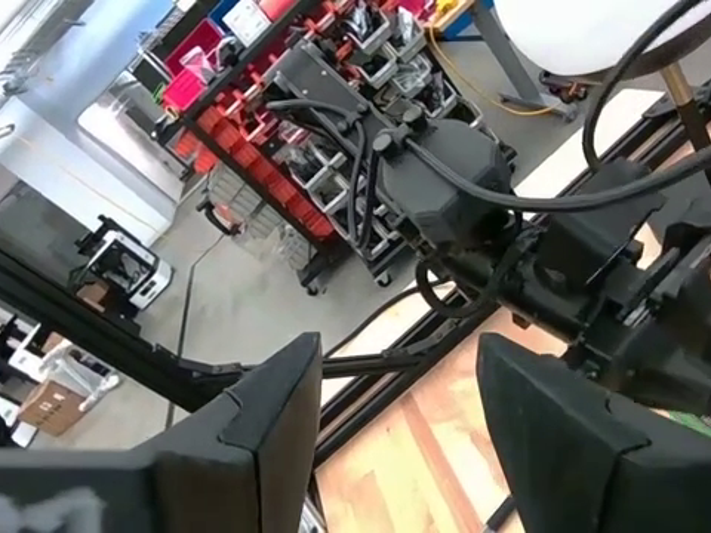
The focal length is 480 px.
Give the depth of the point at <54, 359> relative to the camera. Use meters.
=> 3.99 meters
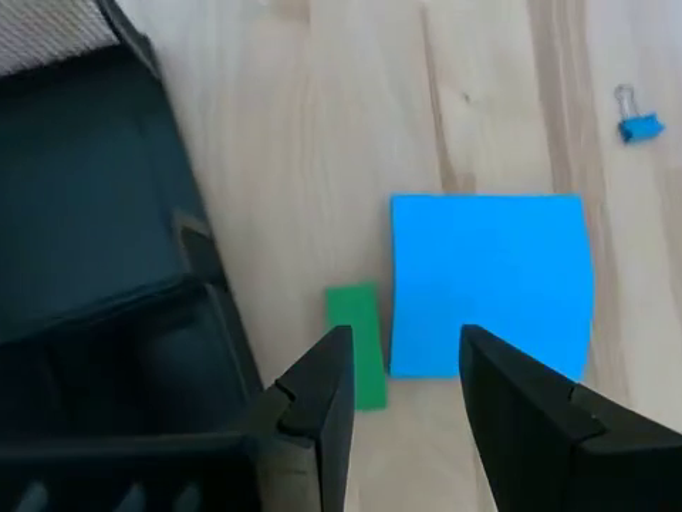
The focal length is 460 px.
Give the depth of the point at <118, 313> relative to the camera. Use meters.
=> 0.18 meters
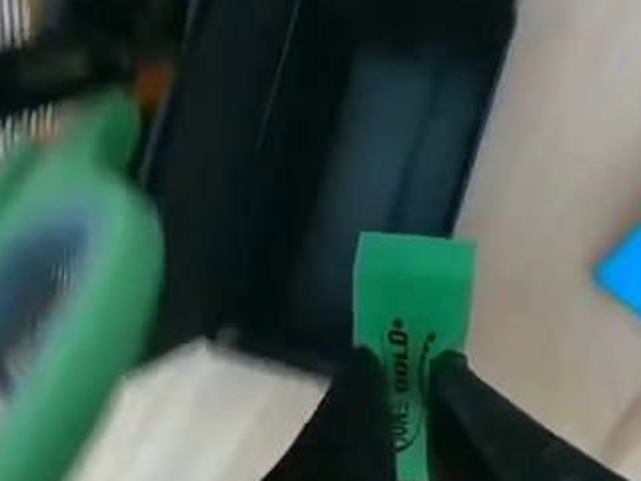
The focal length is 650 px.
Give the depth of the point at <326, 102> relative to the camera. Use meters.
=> 0.19 meters
